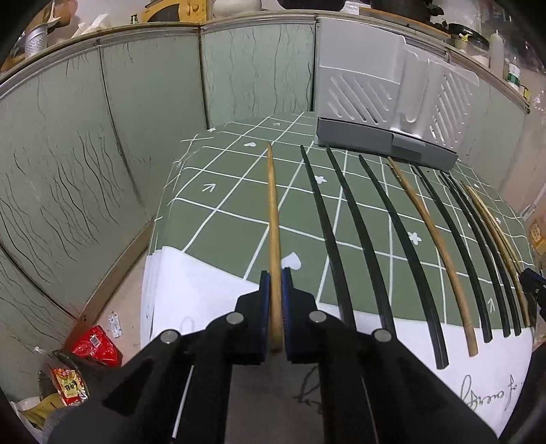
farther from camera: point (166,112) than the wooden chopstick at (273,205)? yep
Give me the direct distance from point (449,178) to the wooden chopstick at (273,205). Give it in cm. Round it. 28 cm
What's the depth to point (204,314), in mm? 109 mm
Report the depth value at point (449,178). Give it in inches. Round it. 9 in
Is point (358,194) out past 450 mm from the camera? nope
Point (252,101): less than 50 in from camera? yep
